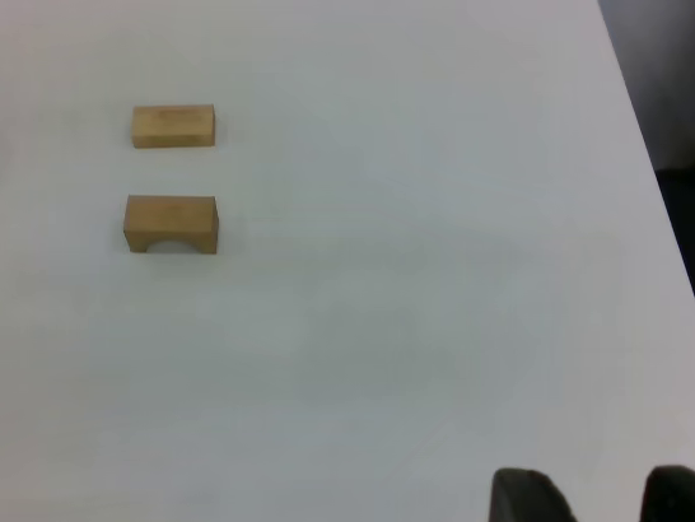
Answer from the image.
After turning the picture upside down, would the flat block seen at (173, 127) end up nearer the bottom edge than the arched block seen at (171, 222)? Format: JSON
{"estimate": "yes"}
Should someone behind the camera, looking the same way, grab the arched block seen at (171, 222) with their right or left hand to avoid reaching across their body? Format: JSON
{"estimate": "left"}
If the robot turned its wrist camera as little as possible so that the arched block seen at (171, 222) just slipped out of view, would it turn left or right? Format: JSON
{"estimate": "right"}
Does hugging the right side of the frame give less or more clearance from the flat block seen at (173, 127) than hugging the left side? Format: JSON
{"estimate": "more"}
